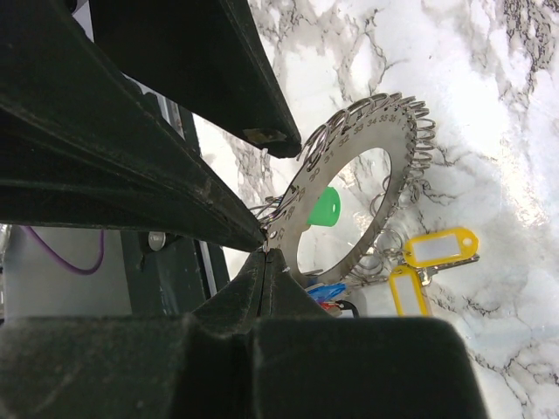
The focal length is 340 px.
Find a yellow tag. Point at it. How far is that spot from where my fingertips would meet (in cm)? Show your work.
Where the fingertips would meet: at (267, 256), depth ≈ 14.9 cm
Yellow tag: at (455, 244), depth ≈ 23.5 cm
Forward = object depth − fingertip depth = 23.5 − 14.9 = 8.6 cm
Right of the fingertips ≈ 12.6 cm
Down from the fingertips ≈ 0.3 cm
Distance = √(forward² + right² + down²) = √(8.6² + 12.6² + 0.3²) = 15.3 cm
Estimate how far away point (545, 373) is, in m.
0.204
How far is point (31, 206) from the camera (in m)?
0.093
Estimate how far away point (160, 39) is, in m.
0.099
